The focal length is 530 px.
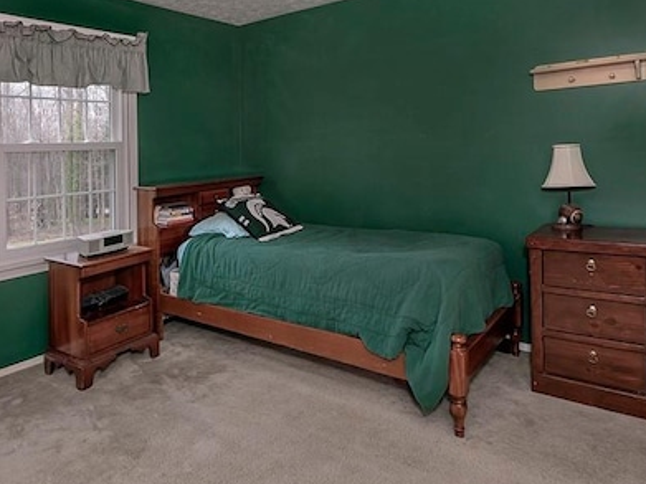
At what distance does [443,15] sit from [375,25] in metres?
0.50

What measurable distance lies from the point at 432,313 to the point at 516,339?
3.83 ft

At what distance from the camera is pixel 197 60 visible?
411 centimetres

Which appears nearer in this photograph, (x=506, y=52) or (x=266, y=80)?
(x=506, y=52)

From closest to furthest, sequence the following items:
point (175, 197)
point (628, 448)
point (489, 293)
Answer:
point (628, 448), point (489, 293), point (175, 197)

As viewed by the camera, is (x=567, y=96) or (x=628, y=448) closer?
(x=628, y=448)

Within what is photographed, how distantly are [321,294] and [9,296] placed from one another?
73.3 inches

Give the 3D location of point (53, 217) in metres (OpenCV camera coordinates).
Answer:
(-1.74, -0.16, 3.19)

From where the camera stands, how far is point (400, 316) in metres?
2.63

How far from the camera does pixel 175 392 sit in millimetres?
2838

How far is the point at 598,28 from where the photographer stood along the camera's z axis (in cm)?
314

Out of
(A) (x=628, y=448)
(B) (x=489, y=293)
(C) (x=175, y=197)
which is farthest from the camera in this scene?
(C) (x=175, y=197)

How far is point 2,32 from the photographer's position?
8.72 feet

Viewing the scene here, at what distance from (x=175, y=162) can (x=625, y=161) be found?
9.67ft

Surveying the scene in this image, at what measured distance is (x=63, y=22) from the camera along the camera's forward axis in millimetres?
3081

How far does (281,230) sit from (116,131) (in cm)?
137

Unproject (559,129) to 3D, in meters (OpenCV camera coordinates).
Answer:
(1.38, -0.68, 3.32)

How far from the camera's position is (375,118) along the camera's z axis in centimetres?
396

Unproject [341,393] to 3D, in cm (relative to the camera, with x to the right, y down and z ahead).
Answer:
(8, 80, 291)

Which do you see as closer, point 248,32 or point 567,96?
point 567,96

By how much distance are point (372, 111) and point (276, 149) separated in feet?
3.07

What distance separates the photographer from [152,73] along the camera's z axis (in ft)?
12.3

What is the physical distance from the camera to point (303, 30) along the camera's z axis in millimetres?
4167
